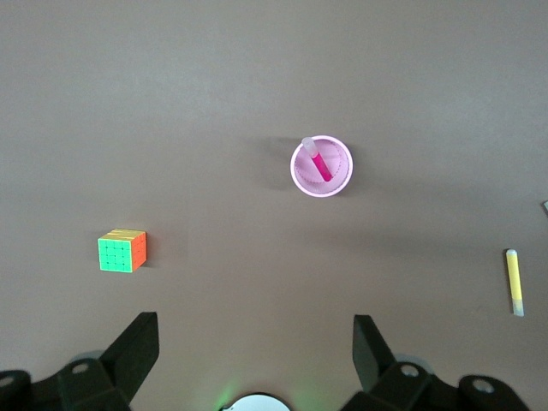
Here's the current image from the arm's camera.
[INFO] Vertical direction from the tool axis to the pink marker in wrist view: up
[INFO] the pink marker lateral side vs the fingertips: right
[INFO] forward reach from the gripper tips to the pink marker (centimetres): 34.8
